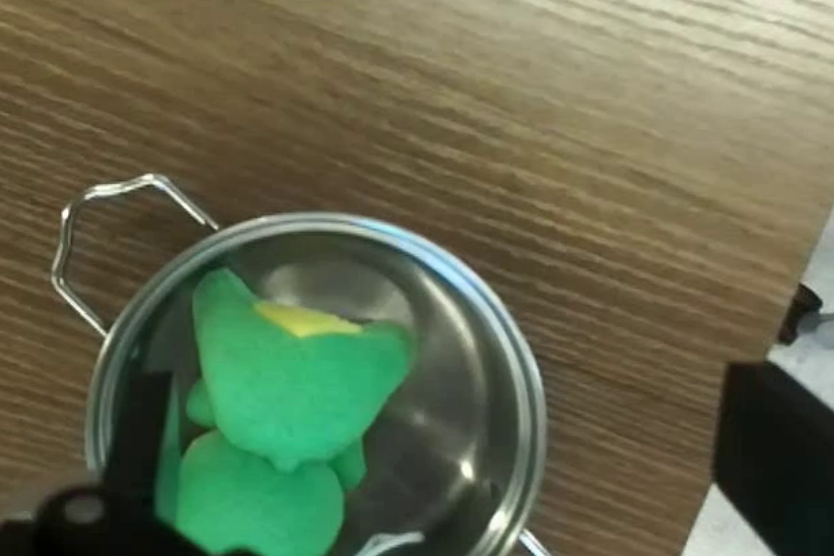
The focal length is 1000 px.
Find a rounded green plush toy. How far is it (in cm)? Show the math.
Location: (304, 369)
Edges: (199, 352), (379, 410)
Apparent size = √((379 − 199)² + (410 − 352)²) = 189 px
Actual size ≈ 4.3 cm
Distance from the camera = focal length × actual size ÷ apparent size = 1000 × 4.3 ÷ 189 = 22.8 cm
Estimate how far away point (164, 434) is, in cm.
13.2
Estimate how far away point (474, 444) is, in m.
0.244
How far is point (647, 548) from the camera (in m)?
0.250
